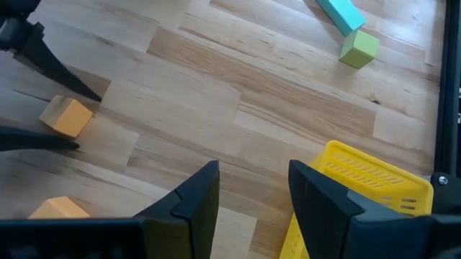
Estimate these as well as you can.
The orange block located at (66, 115) has a width of 39 mm.
The true width of the small light green cube located at (359, 50) is 41 mm.
In the comparison between the orange block located at (66, 115) and the small light green cube located at (359, 50), the closer to the camera is the orange block.
